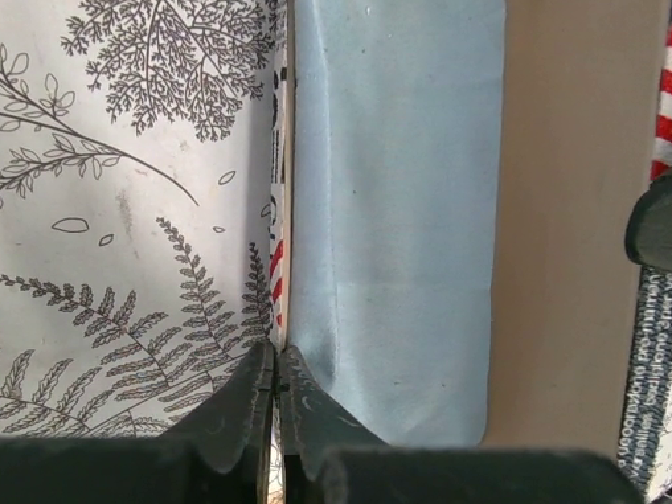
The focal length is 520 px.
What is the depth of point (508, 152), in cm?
14.3
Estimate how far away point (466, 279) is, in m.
0.155
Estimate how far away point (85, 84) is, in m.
0.125
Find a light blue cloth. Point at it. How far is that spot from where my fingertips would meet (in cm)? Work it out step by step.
Where the fingertips would meet: pixel (274, 357), depth ≈ 14.9 cm
Light blue cloth: pixel (401, 66), depth ≈ 15.1 cm
Ahead = object depth - fingertip depth = 15.1 - 14.9 = 0.2 cm
Right of the fingertips ≈ 3.7 cm
Down from the fingertips ≈ -8.5 cm
Straight-line distance = √(ahead² + right² + down²) = √(0.2² + 3.7² + (-8.5)²) = 9.3 cm
